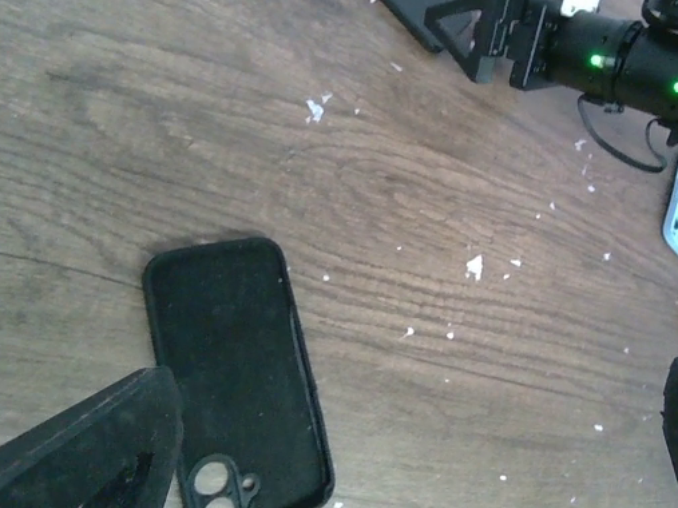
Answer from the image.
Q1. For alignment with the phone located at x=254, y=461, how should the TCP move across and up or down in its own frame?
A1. Shift 9 cm left and 17 cm down.

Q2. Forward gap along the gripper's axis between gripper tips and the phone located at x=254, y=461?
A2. 12 cm in the pointing direction.

